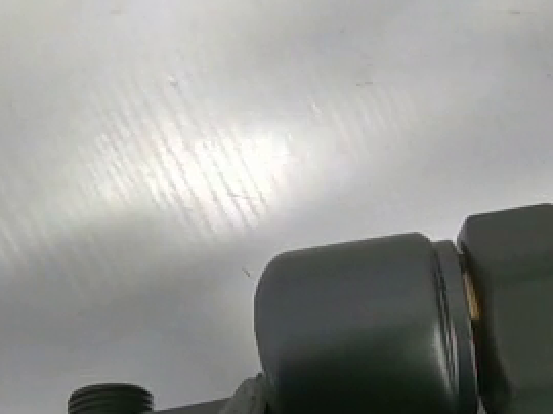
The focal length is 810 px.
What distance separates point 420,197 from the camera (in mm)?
290

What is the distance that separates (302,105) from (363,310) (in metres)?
0.17

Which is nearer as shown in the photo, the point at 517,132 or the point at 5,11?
the point at 5,11

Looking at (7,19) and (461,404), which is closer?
(461,404)

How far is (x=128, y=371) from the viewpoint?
26.0 centimetres

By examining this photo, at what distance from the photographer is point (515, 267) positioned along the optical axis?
116mm

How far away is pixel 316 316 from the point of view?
119mm

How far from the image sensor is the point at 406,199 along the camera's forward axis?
0.29 meters

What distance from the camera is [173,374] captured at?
0.865 ft

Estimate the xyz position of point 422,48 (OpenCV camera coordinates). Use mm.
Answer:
(53, -56, 291)

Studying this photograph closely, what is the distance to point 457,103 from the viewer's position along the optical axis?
0.29m

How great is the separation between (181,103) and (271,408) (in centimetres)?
15.6

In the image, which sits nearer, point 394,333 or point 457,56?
point 394,333

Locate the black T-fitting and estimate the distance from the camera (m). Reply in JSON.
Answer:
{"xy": [355, 337], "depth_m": 0.116}

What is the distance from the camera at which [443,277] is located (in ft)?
0.39

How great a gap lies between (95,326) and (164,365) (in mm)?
25

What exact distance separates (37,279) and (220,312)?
0.06 meters

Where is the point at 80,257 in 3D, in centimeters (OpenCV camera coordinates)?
(-6.0, 1.6, 25.7)
